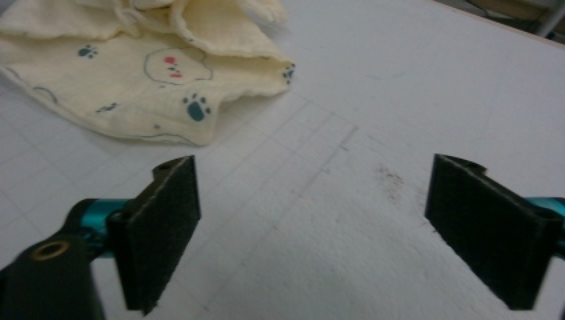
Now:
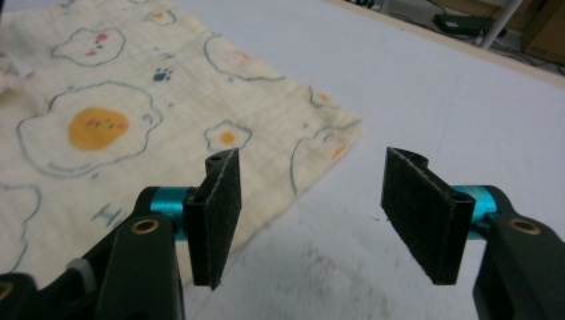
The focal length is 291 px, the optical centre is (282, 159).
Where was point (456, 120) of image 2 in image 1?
[507, 87]
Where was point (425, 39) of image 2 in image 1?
[477, 20]
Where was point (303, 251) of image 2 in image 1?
[376, 169]
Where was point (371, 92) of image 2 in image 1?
[427, 60]
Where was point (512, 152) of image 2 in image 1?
[563, 115]
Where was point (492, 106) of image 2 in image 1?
[543, 78]
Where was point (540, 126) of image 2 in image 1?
out of view
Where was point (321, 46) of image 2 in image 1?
[380, 21]
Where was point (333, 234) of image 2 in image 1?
[401, 160]
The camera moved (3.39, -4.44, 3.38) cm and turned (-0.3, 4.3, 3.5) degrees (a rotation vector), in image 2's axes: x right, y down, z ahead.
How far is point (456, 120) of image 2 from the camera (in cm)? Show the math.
Match in image 1: (507, 87)
Lens distortion: small
Corrected for the turn = (507, 87) rotated by (0.3, -4.3, -3.5) degrees = (470, 77)
Parallax in y = 77 − 120 = -43 px
Pixels from centre = 77 − 159 = -82 px
Depth = (focal length × move down − pixels from centre × move ahead) / parallax = (291 × (-4.44) − (-82) × 3.38) / (-43) = (-1292.04 − (-277.16)) / (-43) = -1014.88 / (-43) = 23.6 cm
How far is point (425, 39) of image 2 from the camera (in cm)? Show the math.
Match in image 1: (477, 20)
Lens distortion: small
Corrected for the turn = (477, 20) rotated by (0.3, -4.3, -3.5) degrees = (439, 14)
Parallax in y = 14 − 39 = -25 px
Pixels from centre = 14 − 159 = -145 px
Depth = (focal length × move down − pixels from centre × move ahead) / parallax = (291 × (-4.44) − (-145) × 3.38) / (-25) = (-1292.04 − (-490.1)) / (-25) = -801.94 / (-25) = 32.1 cm
